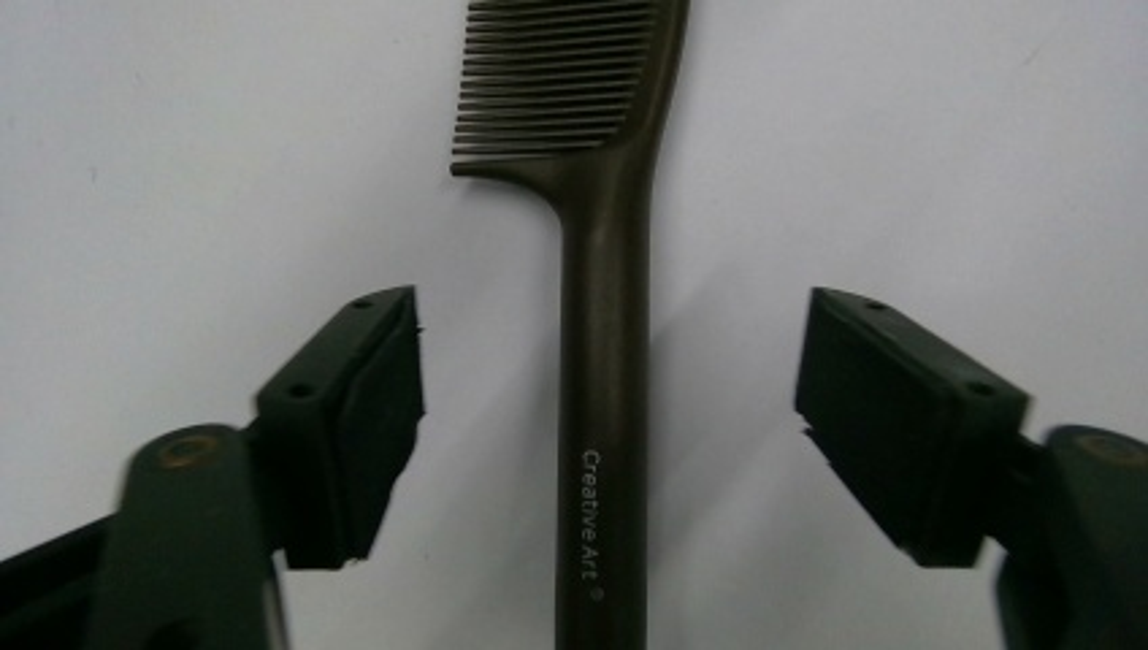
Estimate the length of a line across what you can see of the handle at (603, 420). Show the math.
Physical size ≈ 1.7 cm
Endpoints: (562, 420), (646, 421)
Size in pixels = √((646 − 562)² + (421 − 420)²) = 84 px
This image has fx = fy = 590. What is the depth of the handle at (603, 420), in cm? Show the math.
Depth = focal length × physical size ÷ size in pixels = 590 × 1.7 ÷ 84 = 11.9 cm
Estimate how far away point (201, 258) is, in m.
0.146
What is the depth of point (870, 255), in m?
0.129
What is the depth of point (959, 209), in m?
0.127
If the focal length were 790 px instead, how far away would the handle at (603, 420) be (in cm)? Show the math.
Depth = focal length × physical size ÷ size in pixels = 790 × 1.7 ÷ 84 = 16.0 cm
